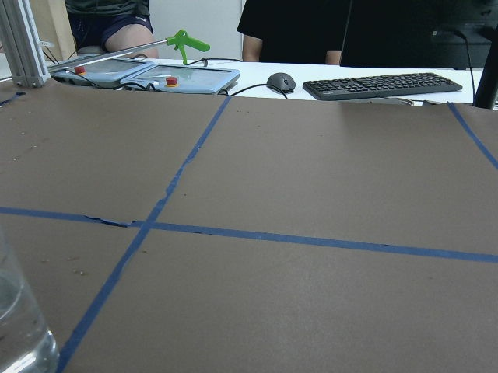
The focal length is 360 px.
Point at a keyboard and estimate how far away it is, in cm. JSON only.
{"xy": [381, 86], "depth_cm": 102.0}
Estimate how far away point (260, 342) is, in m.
0.252
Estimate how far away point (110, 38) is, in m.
1.558
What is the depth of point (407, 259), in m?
0.322
